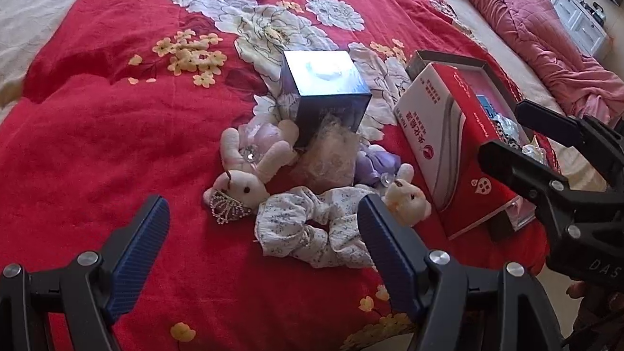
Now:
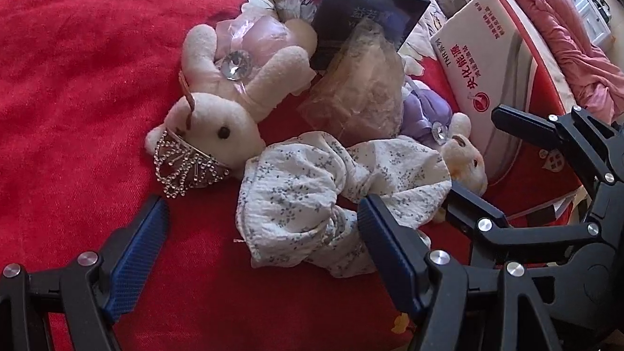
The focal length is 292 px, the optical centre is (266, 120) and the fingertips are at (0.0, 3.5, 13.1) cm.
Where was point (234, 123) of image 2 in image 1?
[251, 185]
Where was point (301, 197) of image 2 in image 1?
[286, 219]
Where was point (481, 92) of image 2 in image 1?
[427, 145]
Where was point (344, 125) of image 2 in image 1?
[315, 181]
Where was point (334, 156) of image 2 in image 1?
[306, 198]
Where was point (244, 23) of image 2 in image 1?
[254, 127]
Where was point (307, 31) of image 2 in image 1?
[291, 128]
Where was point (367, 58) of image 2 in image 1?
[328, 140]
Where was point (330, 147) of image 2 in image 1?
[305, 194]
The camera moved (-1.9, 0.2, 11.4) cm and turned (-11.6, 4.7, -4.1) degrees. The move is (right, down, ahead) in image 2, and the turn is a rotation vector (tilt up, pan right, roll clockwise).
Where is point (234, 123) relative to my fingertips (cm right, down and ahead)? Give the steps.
In image 1: (251, 185)
Lens distortion: small
Corrected for the turn = (251, 185) rotated by (11.6, -4.7, 4.1) degrees = (225, 123)
Shift in x = 225 − 234 = -9 px, too small to triangulate
Estimated depth ≈ 12.0 cm
Right of the camera = (x − centre x) × depth ÷ focal length = (234 − 266) × 12.0 ÷ 292 = -1.3 cm
Down from the camera = (y − centre y) × depth ÷ focal length = (123 − 120) × 12.0 ÷ 292 = 0.1 cm
Offset = (right, down, depth) − fingertips = (-1.3, 0.1, 12.0) − (0.0, 3.5, 13.1) = (-1.3, -3.4, -1.1) cm
If I closed now, would that point be between the fingertips? no
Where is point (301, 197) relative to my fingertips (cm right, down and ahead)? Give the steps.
In image 1: (286, 219)
Lens distortion: small
Corrected for the turn = (286, 219) rotated by (11.6, -4.7, 4.1) degrees = (257, 157)
Shift in x = 257 − 301 = -44 px
Pixels from centre = 257 − 266 = -9 px
Depth = (focal length × move right − pixels from centre × move ahead) ÷ shift = (292 × (-1.9) − (-9) × 11.4) ÷ (-44) = (-554.8 − (-102.6)) ÷ (-44) = -452.2 ÷ (-44) = 10.3 cm
Right of the camera = (x − centre x) × depth ÷ focal length = (301 − 266) × 10.3 ÷ 292 = 1.2 cm
Down from the camera = (y − centre y) × depth ÷ focal length = (197 − 120) × 10.3 ÷ 292 = 2.7 cm
Offset = (right, down, depth) − fingertips = (1.2, 2.7, 10.3) − (0.0, 3.5, 13.1) = (1.2, -0.8, -2.8) cm
If I closed now, would that point be between the fingertips? maybe
